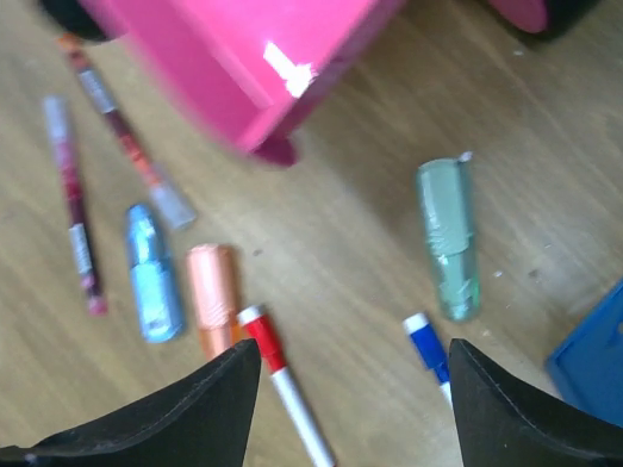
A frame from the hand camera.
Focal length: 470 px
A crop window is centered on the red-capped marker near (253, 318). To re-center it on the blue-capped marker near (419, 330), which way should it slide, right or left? right
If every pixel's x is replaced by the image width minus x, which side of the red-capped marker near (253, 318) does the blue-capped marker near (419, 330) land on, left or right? left
